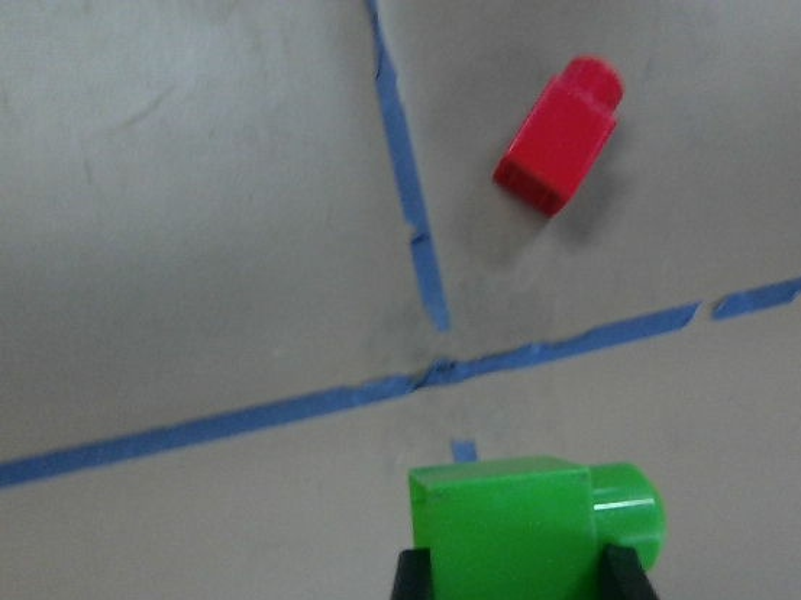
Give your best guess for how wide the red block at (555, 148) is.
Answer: 1.2 inches
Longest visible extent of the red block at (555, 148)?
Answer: 2.4 inches
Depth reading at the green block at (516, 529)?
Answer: 5.5 inches
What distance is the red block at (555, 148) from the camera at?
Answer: 10.2 inches
